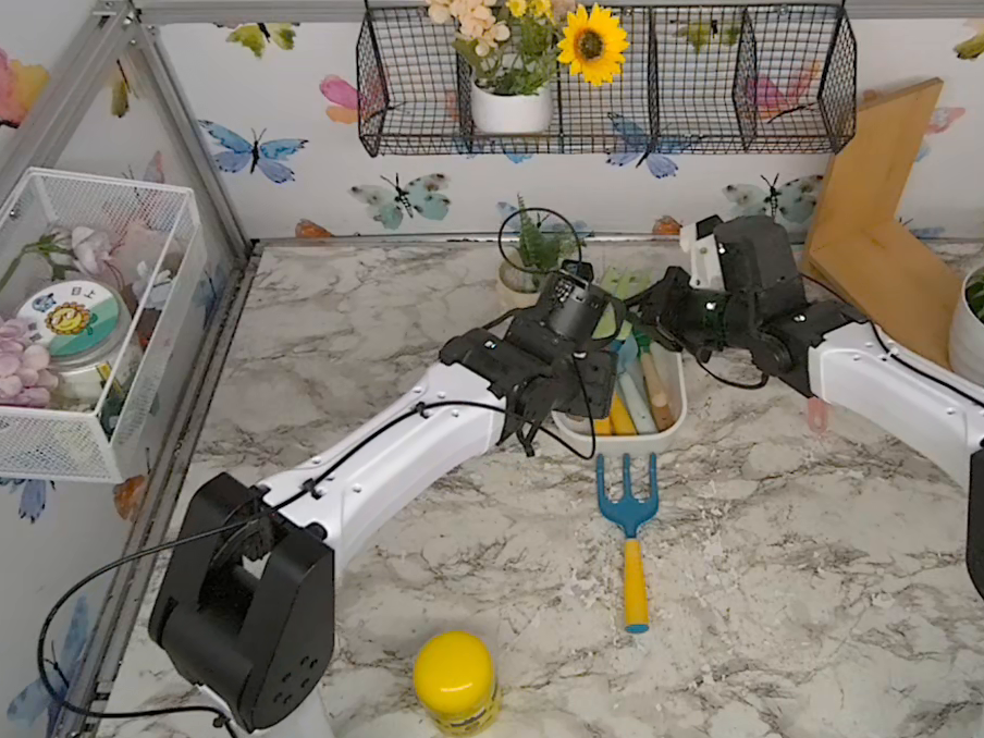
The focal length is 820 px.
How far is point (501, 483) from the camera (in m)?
0.984
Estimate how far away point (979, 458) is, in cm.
51.8
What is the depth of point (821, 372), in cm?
66.8
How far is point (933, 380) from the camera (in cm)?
59.5
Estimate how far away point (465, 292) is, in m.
1.183
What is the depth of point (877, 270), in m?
1.116
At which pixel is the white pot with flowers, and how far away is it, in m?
(509, 40), 0.875 m
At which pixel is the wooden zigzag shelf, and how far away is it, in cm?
(902, 282), 108.9 cm
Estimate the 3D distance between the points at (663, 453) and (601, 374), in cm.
25.1
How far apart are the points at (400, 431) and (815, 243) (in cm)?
74.3
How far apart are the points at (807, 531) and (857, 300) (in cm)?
31.8
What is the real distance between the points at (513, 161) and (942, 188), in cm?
60.1
